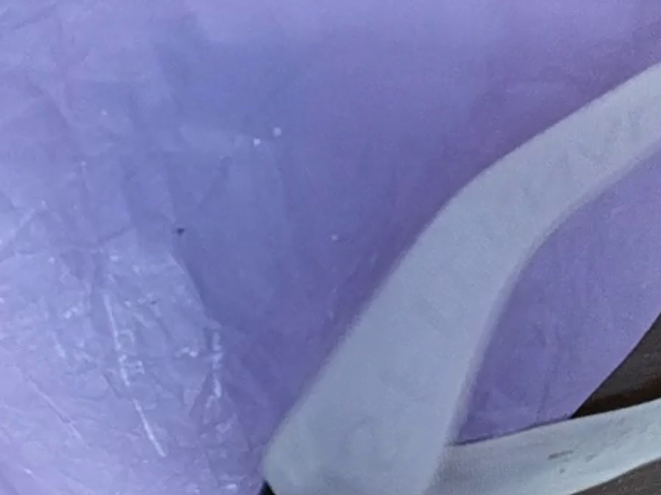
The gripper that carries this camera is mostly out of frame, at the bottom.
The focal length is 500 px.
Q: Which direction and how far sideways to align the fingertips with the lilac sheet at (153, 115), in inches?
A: 1.1in to the left, roughly.
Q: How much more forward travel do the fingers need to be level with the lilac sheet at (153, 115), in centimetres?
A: Approx. 1.4cm.
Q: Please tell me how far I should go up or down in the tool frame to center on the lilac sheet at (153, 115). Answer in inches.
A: Shift 2.8in up.
